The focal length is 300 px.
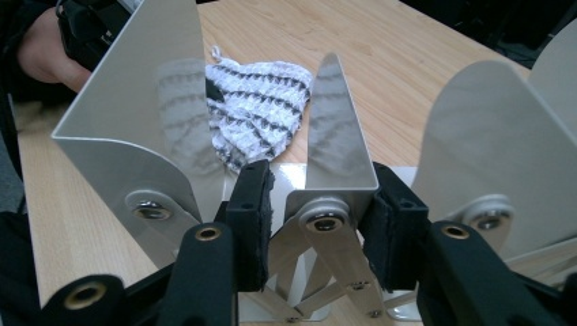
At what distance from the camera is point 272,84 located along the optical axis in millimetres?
339

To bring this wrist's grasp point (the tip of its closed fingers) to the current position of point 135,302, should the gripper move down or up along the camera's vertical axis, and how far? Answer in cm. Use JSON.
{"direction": "down", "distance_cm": 2.1}

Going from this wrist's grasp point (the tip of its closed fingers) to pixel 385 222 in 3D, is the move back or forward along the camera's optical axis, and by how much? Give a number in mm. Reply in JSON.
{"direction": "back", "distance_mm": 40}

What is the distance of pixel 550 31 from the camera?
171.0 cm

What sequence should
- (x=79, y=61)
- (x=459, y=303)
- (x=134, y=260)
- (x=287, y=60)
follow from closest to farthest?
(x=459, y=303), (x=134, y=260), (x=79, y=61), (x=287, y=60)

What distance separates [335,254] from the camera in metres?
0.082

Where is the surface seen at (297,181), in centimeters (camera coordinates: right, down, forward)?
(0.9, 1.7, 27.0)

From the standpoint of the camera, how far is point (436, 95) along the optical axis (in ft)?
1.200

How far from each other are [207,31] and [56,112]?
0.222m

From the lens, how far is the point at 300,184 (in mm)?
268

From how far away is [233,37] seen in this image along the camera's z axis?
421 millimetres

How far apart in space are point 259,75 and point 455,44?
1.053ft

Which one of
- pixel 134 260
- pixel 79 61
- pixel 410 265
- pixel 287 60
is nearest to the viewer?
pixel 410 265

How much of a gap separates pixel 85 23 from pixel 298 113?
19.8cm

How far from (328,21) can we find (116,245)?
431 mm

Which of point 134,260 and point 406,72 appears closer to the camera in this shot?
point 134,260

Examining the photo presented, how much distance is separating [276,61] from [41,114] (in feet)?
0.850

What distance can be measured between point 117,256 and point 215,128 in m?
0.140

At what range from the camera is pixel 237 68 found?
0.358 meters

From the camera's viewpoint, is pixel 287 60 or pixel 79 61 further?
pixel 287 60

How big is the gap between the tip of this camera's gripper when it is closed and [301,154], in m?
0.180

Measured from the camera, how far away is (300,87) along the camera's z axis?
0.339 m

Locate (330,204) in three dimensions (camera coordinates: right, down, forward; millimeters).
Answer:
(10, 10, 74)

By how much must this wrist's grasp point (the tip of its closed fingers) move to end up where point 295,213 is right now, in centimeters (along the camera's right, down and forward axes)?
(-0.7, 0.7, -3.5)

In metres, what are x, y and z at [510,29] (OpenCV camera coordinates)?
(1.347, -0.809, 1.773)

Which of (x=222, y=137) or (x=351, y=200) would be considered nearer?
(x=351, y=200)

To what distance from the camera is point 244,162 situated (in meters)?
0.276
